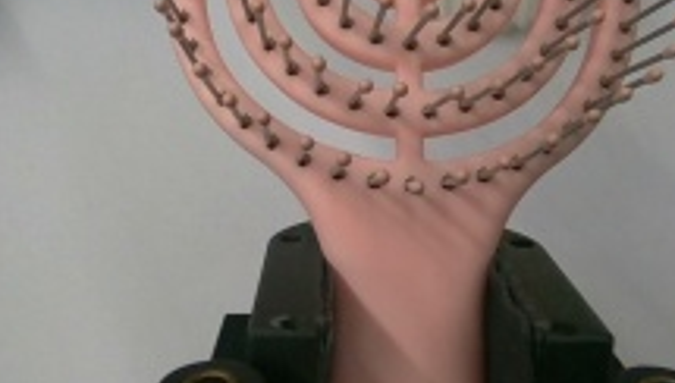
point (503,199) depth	8 centimetres
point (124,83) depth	29 centimetres
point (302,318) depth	7 centimetres
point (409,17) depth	8 centimetres
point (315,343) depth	7 centimetres
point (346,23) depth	8 centimetres
